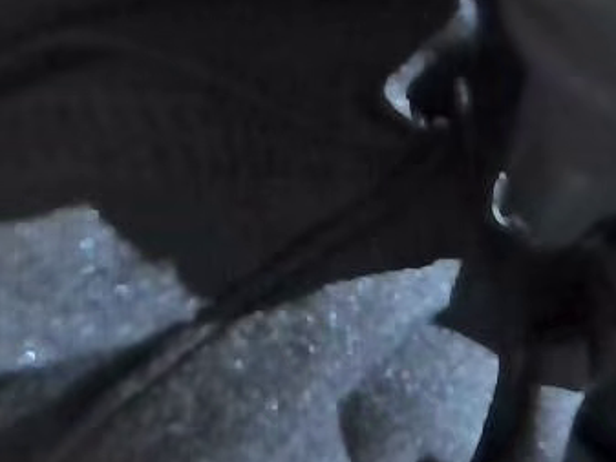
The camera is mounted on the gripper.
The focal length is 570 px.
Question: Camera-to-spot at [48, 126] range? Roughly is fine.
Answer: ~71mm

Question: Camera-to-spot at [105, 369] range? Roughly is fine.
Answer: ~63mm

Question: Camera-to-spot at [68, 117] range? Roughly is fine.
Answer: ~72mm

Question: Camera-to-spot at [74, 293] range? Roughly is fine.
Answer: ~66mm

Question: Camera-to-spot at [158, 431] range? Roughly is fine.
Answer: ~62mm

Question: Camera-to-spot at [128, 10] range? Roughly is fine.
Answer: ~76mm

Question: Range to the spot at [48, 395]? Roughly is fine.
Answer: ~61mm

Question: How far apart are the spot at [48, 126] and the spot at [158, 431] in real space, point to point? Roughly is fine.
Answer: ~39mm

